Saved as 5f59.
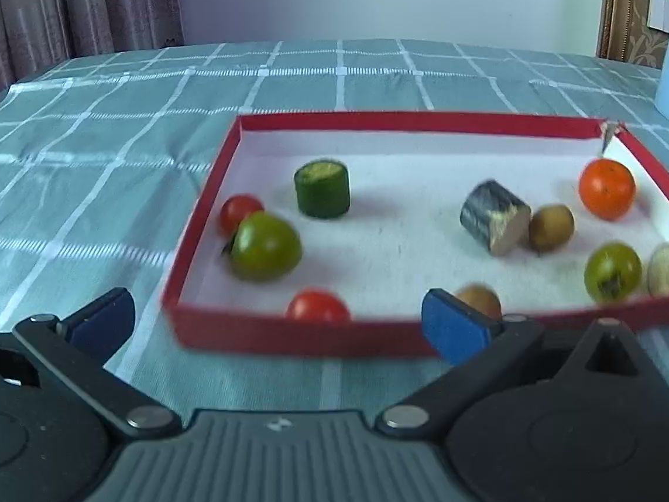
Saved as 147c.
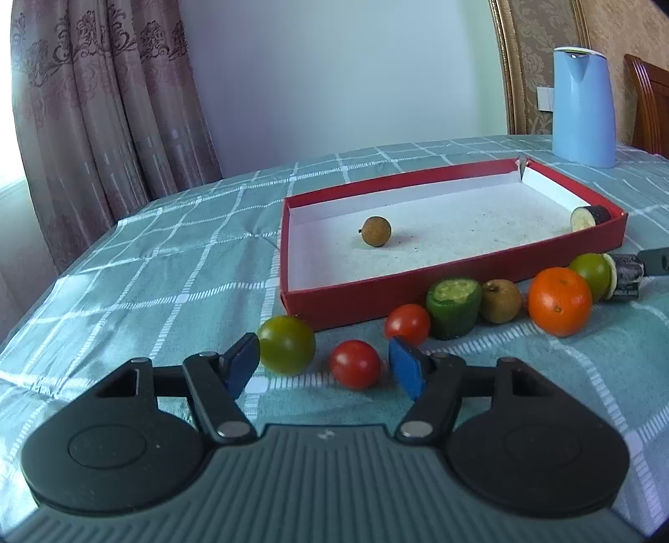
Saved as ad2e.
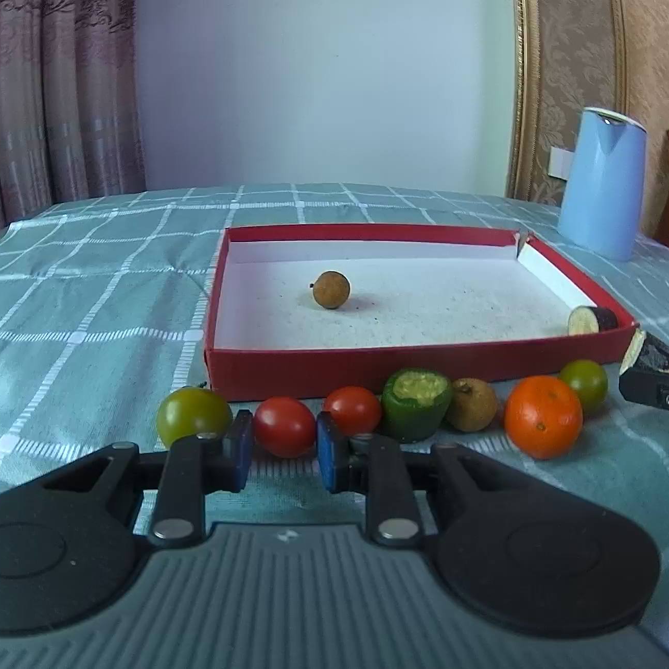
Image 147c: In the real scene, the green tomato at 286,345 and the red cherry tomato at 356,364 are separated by 3.8 centimeters, point to point.
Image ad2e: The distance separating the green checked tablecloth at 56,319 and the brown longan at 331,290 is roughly 21.6 centimeters.
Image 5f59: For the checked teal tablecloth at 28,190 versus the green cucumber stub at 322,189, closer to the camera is the green cucumber stub.
